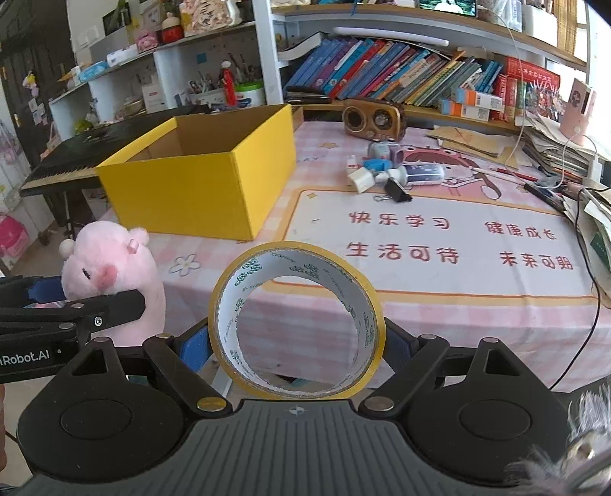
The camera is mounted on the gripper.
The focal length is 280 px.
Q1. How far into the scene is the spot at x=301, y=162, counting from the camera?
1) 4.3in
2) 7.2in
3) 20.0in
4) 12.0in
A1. 3) 20.0in

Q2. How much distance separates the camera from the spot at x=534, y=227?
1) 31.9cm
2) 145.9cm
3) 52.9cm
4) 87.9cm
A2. 1) 31.9cm

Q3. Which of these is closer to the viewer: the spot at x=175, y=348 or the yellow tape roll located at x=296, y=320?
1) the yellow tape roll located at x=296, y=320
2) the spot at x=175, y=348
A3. 2) the spot at x=175, y=348

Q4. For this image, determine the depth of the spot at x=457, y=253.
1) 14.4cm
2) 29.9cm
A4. 2) 29.9cm

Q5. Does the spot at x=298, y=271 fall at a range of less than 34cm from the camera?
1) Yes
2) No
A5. 1) Yes

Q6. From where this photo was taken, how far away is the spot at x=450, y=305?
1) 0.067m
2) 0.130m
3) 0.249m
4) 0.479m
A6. 3) 0.249m

